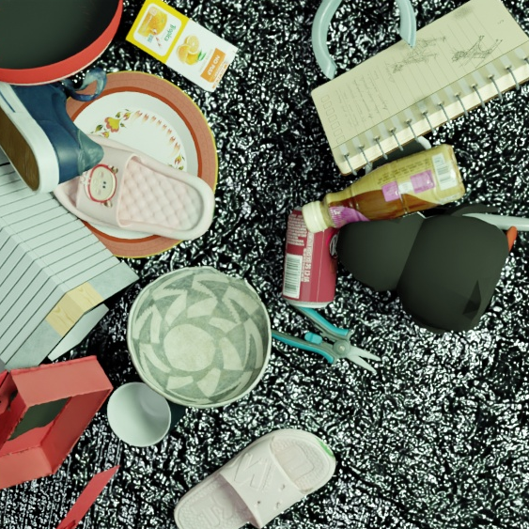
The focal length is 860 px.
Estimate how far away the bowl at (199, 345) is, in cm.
107.3
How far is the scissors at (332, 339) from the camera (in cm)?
107.5
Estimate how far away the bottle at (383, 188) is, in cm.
91.2
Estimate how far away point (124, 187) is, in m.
1.027
